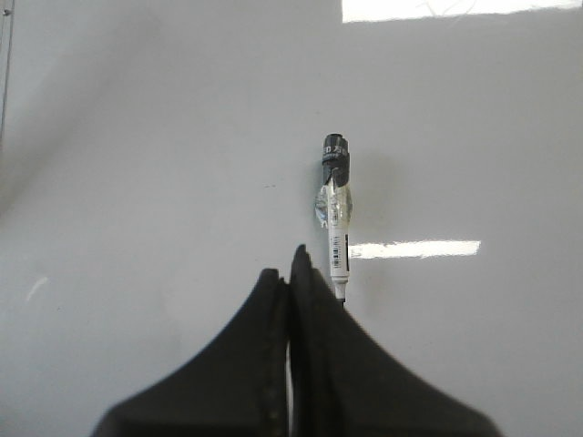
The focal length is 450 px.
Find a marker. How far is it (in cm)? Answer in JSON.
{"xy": [332, 199], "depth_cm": 34.1}
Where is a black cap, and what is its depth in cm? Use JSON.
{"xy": [337, 157], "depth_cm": 34.2}
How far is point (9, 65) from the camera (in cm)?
40.0
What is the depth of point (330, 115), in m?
0.382
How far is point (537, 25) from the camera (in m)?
0.390
